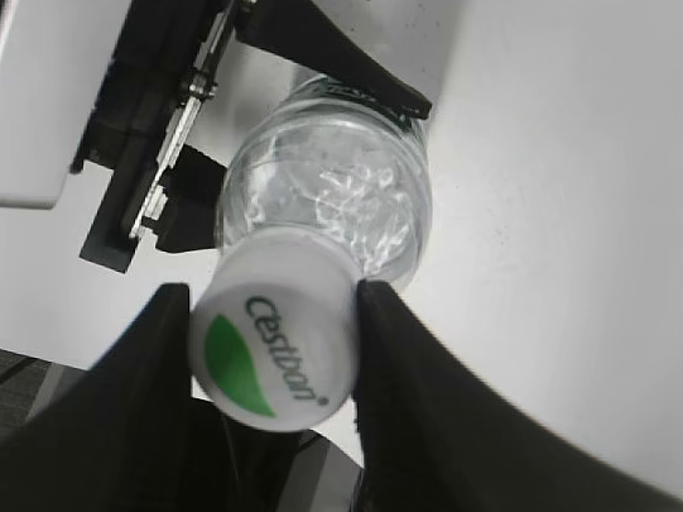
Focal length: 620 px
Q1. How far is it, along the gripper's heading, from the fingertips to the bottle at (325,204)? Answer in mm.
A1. Something like 33 mm.

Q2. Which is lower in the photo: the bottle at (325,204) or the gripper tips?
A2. The gripper tips are lower in the photo.

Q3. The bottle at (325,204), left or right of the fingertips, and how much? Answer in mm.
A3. From here, 12 mm right.

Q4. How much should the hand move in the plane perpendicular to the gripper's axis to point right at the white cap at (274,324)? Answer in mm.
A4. Go 1 mm left and 13 mm up.

